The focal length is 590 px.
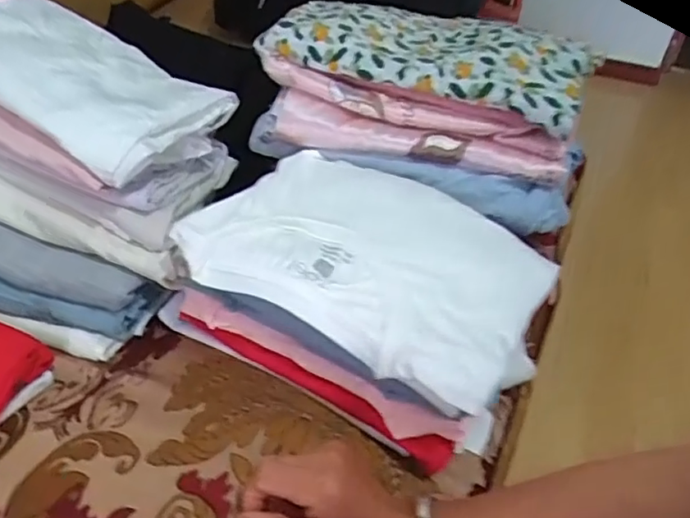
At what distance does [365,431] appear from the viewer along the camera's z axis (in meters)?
0.47

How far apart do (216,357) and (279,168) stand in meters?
0.18

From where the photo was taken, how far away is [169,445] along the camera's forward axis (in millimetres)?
436

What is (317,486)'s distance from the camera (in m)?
0.38

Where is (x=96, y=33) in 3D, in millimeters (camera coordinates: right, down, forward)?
(-264, -240, 620)

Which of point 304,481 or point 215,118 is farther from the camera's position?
point 215,118

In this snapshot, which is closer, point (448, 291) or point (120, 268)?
point (448, 291)

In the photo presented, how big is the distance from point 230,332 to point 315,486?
0.563 ft

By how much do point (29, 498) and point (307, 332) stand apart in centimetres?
22.6

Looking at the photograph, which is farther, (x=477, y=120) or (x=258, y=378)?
(x=477, y=120)

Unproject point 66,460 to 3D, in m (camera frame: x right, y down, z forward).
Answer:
(-0.207, 0.150, 0.437)

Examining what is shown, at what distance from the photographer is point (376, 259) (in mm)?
468

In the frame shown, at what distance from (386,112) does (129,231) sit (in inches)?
10.67

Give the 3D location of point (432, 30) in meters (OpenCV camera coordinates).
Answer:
(0.096, -0.249, 0.642)

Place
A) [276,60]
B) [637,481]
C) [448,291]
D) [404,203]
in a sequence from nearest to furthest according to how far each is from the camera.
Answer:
[637,481] → [448,291] → [404,203] → [276,60]

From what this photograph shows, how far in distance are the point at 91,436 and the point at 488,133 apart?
437 mm

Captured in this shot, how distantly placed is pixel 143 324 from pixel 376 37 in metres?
0.37

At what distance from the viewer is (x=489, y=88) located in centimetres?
54.9

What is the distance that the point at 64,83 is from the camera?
0.52 meters

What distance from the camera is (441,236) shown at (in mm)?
498

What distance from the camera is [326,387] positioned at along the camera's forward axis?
0.47 m

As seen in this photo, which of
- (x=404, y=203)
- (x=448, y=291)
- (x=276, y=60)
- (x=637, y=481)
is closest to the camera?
(x=637, y=481)

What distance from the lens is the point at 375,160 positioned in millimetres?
578
